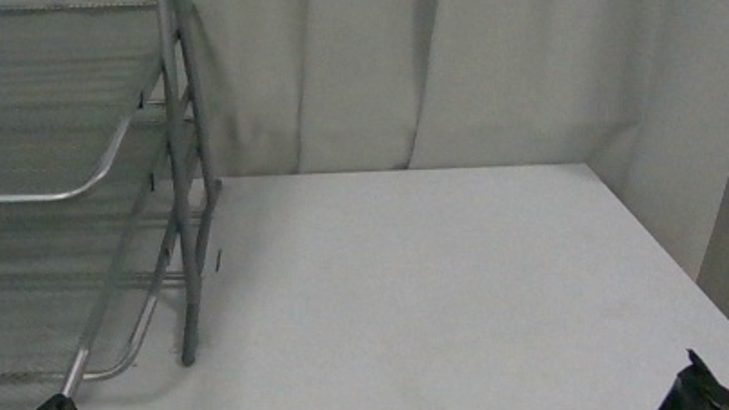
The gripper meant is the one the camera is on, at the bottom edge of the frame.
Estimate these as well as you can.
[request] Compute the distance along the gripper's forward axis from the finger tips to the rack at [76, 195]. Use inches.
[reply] 10.5
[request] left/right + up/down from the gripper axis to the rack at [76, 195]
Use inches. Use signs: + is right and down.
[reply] -4.7, 4.1
